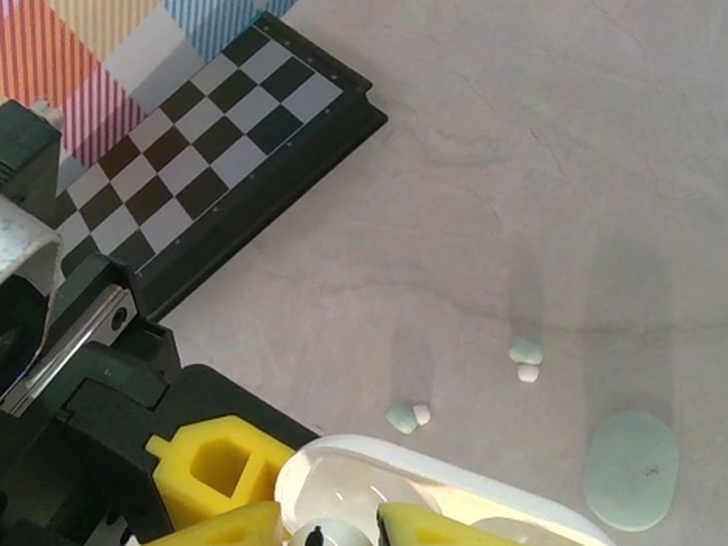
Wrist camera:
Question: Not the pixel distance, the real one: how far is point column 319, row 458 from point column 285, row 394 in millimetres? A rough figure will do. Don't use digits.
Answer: three hundred thirty-two millimetres

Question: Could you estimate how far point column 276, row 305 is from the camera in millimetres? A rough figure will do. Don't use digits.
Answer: four hundred sixty-nine millimetres

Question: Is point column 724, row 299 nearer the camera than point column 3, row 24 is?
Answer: yes

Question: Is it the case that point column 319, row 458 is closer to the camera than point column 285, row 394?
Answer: yes

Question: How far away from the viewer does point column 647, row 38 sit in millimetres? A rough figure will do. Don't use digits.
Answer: four hundred seventy-two millimetres

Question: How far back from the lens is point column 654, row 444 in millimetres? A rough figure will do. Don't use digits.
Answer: three hundred ten millimetres

